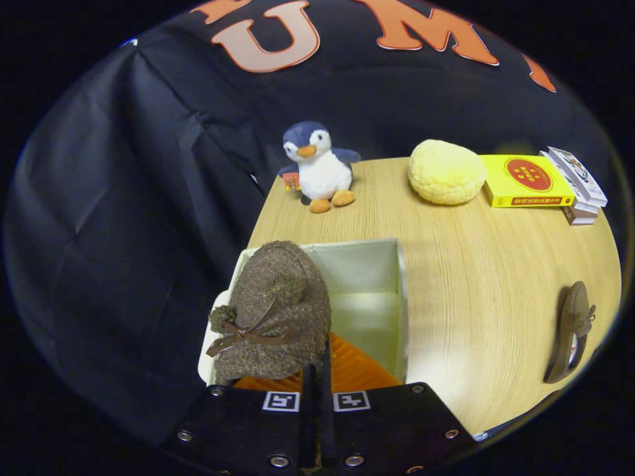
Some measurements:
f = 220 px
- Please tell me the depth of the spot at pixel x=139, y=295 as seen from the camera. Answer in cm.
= 48.6
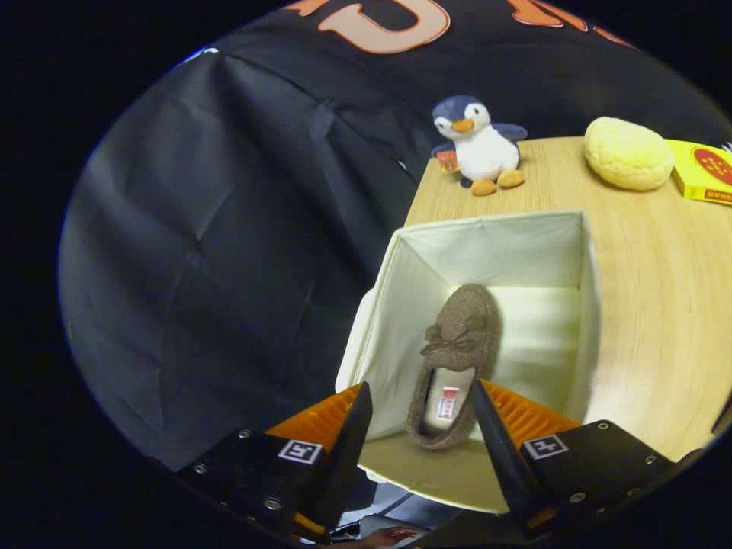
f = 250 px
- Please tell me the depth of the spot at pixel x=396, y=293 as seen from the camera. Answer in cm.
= 25.8
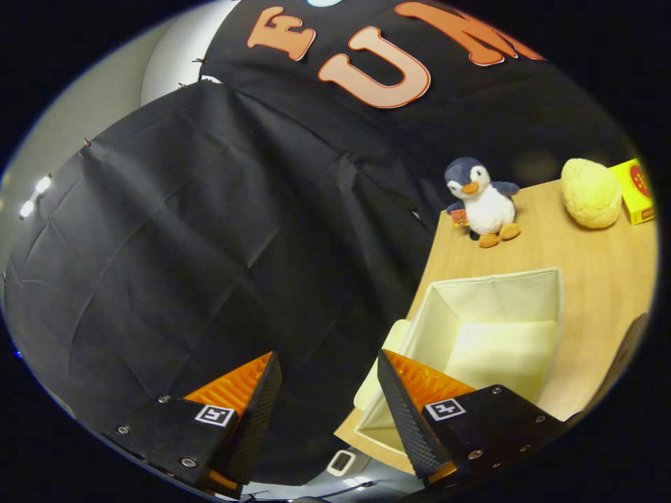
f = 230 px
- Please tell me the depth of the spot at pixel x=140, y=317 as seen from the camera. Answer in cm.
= 47.9
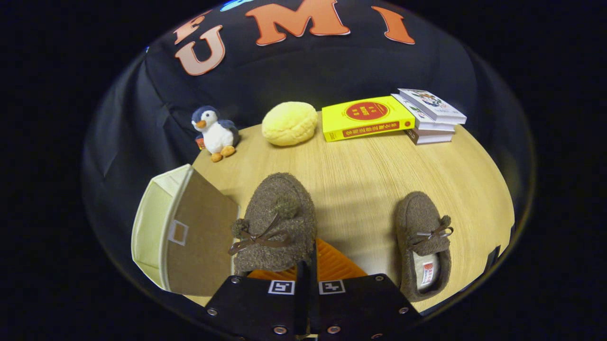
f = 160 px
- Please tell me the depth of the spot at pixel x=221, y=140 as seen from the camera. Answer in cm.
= 46.5
